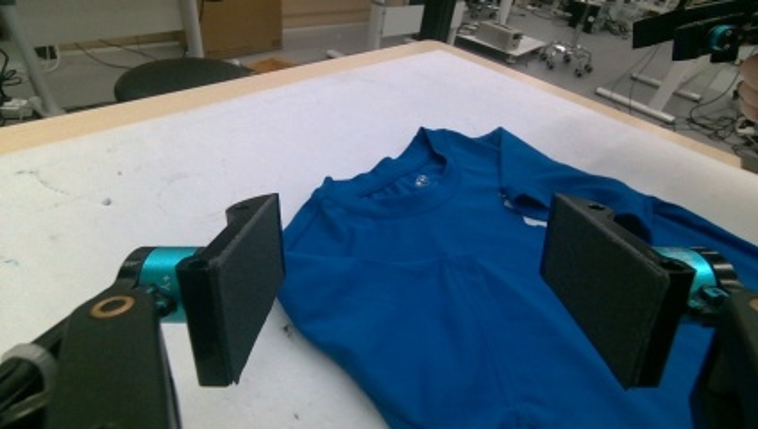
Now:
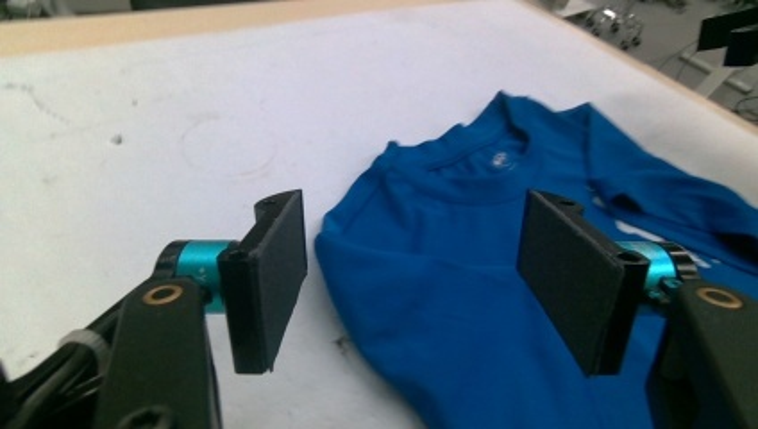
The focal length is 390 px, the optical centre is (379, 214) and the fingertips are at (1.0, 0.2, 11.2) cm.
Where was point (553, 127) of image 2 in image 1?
[470, 150]
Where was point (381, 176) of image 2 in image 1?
[318, 204]
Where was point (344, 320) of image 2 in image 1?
[288, 312]
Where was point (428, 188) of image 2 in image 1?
[358, 209]
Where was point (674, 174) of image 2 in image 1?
[574, 174]
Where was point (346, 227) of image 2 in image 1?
[293, 244]
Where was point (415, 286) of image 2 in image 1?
[345, 281]
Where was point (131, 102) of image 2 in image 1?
[117, 173]
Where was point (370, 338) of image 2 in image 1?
[308, 321]
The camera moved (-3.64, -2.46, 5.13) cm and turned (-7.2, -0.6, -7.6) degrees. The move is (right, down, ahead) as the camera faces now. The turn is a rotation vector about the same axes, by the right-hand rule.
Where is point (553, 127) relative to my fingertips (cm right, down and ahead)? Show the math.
Same point in image 1: (470, 150)
Lens distortion: small
With the camera's turn undone = (470, 150) rotated by (7.2, 0.6, 7.6) degrees = (488, 112)
Disparity in x = 488 − 553 = -65 px
Pixels from centre = 488 − 379 = 109 px
Depth = (focal length × move right − pixels from centre × move ahead) / disparity = (390 × (-3.64) − 109 × 5.13) / (-65) = (-1419.6 − 559.17) / (-65) = -1978.77 / (-65) = 30.4 cm
Right of the camera = (x − centre x) × depth / focal length = (553 − 379) × 30.4 / 390 = 13.6 cm
Down from the camera = (y − centre y) × depth / focal length = (127 − 214) × 30.4 / 390 = -6.8 cm
Offset = (right, down, depth) − fingertips = (13.6, -6.8, 30.4) − (1.0, 0.2, 11.2) = (12.6, -7.0, 19.2) cm
Between the fingers? no
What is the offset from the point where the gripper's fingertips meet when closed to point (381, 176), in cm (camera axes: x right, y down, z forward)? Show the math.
Same point in image 1: (318, 204)
Lens distortion: small
With the camera's turn undone = (318, 204) rotated by (7.2, 0.6, 7.6) degrees = (327, 147)
Disparity in x = 327 − 381 = -54 px
Pixels from centre = 327 − 379 = -52 px
Depth = (focal length × move right − pixels from centre × move ahead) / disparity = (390 × (-3.64) − (-52) × 5.13) / (-54) = (-1419.6 − (-266.76)) / (-54) = -1152.84 / (-54) = 21.3 cm
Right of the camera = (x − centre x) × depth / focal length = (381 − 379) × 21.3 / 390 = 0.1 cm
Down from the camera = (y − centre y) × depth / focal length = (176 − 214) × 21.3 / 390 = -2.1 cm
Offset = (right, down, depth) − fingertips = (0.1, -2.1, 21.3) − (1.0, 0.2, 11.2) = (-0.9, -2.3, 10.1) cm
Between the fingers? no
